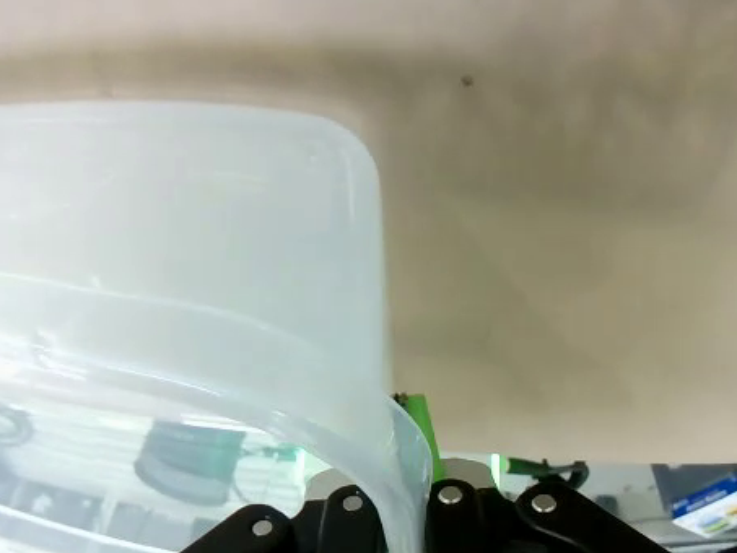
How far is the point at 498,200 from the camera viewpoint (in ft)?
0.531

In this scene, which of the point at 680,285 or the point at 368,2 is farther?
the point at 680,285

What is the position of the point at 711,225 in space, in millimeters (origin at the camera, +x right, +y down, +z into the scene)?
(102, -16, 155)

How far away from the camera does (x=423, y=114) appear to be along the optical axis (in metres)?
0.147

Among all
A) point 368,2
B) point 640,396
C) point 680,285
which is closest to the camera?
point 368,2

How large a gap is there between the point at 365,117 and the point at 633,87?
6.9 centimetres

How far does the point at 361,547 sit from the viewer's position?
0.094m

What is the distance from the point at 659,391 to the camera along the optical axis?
8.33 inches

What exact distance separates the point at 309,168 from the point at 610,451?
0.191 m

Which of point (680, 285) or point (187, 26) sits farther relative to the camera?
point (680, 285)

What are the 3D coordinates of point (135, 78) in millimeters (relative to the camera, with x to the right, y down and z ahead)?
(-64, -54, 148)

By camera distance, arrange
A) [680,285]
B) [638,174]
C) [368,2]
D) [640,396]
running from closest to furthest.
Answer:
[368,2]
[638,174]
[680,285]
[640,396]

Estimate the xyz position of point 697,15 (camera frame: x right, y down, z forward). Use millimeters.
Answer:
(77, -63, 115)

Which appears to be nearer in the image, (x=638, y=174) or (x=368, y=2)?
(x=368, y=2)

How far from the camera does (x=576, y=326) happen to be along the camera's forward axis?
192 millimetres

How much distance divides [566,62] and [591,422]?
0.157 metres

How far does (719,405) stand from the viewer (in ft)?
0.702

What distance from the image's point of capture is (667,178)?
148mm

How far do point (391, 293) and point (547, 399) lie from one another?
0.082m

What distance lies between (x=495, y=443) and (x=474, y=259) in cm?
10.7

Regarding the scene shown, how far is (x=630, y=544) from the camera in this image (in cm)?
8.9

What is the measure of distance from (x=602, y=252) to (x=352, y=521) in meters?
0.114

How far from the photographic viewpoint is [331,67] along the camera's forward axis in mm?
141
